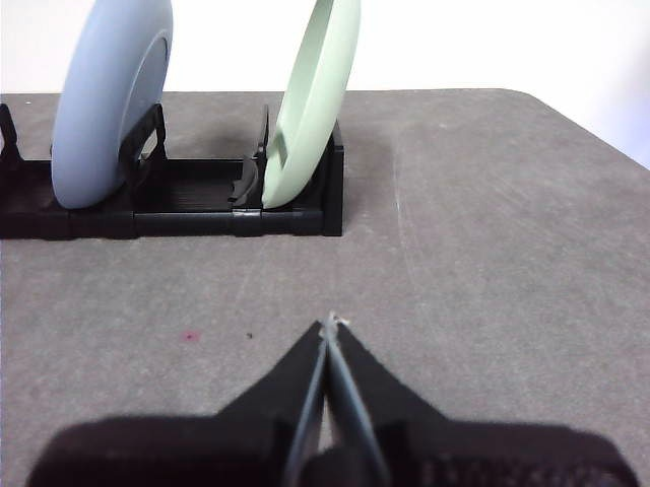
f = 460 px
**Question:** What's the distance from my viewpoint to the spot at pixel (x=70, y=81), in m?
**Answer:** 0.274 meters

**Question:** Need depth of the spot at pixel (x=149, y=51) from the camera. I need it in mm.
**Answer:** 329 millimeters

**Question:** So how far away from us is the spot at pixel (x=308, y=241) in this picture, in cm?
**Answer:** 37.8 centimeters

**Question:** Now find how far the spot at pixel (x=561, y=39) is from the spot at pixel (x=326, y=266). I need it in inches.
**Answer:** 23.5 inches

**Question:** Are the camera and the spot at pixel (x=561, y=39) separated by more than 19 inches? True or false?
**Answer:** true

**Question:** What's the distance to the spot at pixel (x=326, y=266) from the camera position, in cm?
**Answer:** 35.0 centimeters

